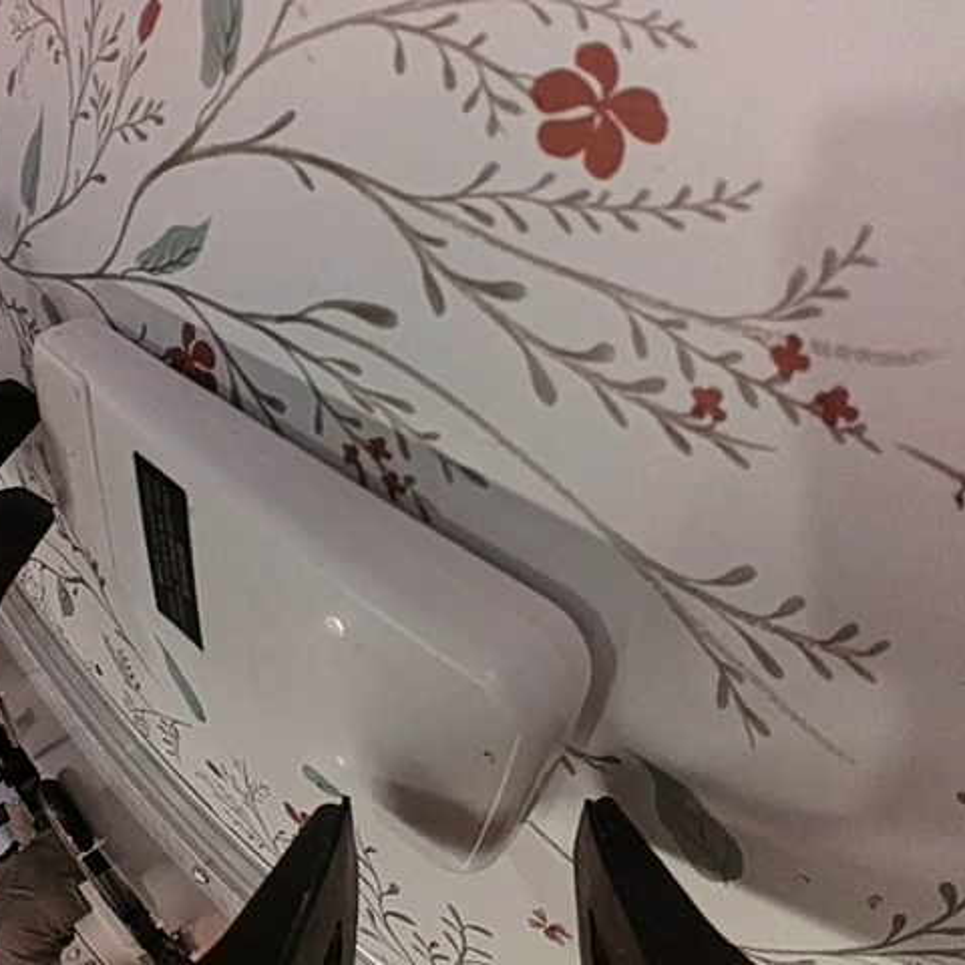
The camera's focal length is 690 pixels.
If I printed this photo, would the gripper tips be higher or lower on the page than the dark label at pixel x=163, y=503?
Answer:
lower
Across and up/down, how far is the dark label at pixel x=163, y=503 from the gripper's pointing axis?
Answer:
left: 5.0 cm, then up: 3.8 cm
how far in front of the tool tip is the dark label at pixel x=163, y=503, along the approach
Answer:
3.5 cm
